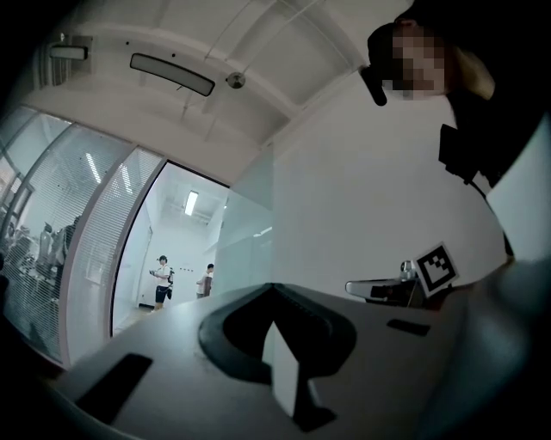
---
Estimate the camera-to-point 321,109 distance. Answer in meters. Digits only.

1.213

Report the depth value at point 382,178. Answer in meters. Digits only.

0.552

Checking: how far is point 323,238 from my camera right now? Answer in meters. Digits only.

0.741

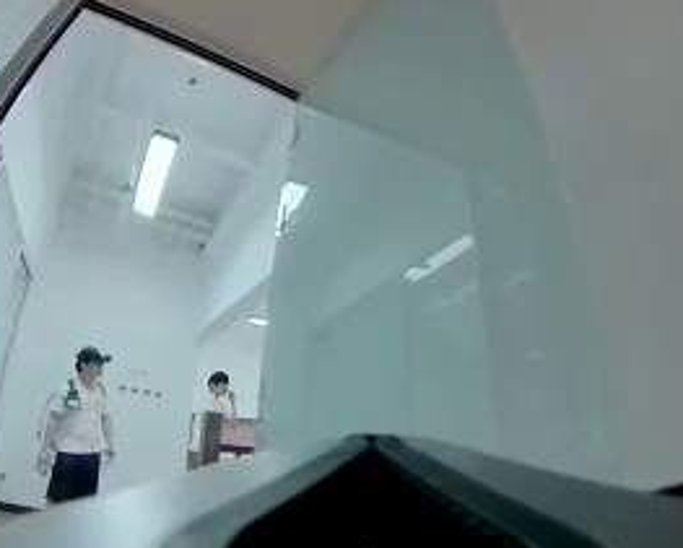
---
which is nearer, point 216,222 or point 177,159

point 177,159

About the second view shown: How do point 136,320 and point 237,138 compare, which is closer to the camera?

point 237,138

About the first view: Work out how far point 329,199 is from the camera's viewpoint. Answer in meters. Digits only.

0.792

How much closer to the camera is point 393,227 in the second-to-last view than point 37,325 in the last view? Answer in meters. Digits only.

2.965

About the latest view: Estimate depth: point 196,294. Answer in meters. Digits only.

4.518

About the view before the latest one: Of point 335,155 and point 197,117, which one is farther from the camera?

point 197,117

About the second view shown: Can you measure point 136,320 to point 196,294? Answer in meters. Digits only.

0.750

